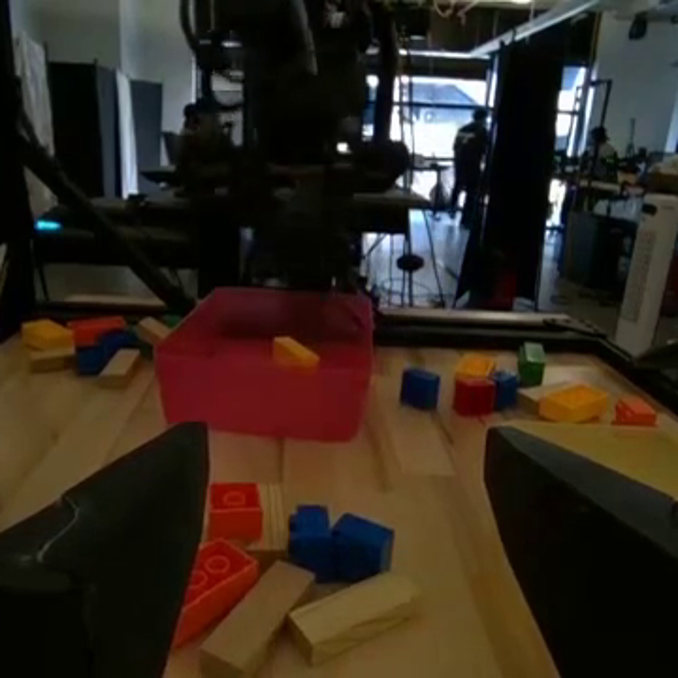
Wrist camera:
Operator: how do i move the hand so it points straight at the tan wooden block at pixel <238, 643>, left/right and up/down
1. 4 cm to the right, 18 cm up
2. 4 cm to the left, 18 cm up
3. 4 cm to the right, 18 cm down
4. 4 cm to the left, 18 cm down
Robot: 4.
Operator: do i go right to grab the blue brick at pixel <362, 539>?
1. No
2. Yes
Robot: 2.
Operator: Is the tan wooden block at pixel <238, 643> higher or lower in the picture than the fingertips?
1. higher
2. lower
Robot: 2.
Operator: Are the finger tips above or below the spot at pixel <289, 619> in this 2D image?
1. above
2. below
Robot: 1.
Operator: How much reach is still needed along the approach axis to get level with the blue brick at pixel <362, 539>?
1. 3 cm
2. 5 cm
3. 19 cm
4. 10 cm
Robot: 3.
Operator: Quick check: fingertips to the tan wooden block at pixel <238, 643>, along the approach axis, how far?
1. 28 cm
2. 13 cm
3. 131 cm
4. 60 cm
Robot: 2.
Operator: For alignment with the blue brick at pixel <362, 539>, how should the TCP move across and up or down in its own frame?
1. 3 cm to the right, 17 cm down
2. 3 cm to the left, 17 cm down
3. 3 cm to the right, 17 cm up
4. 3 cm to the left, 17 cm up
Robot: 1.
